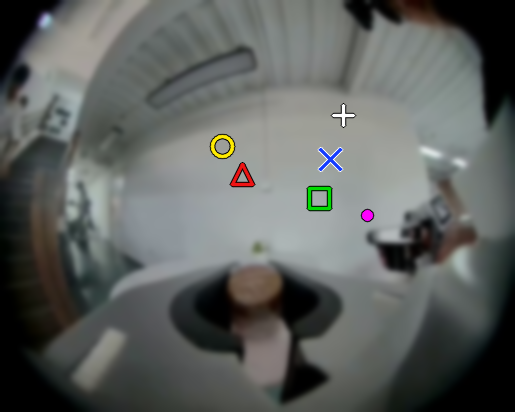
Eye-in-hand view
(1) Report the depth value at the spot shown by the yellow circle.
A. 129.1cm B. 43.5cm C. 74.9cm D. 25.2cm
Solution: A
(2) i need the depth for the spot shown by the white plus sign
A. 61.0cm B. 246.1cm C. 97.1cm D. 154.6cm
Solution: C
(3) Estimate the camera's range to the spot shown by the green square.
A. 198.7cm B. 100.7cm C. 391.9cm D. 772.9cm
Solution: B
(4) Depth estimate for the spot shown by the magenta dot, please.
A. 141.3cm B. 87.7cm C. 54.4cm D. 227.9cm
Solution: B
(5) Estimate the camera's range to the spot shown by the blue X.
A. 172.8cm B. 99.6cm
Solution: B
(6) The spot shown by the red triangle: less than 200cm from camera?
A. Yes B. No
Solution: A
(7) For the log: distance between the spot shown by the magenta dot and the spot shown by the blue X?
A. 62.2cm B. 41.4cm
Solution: A
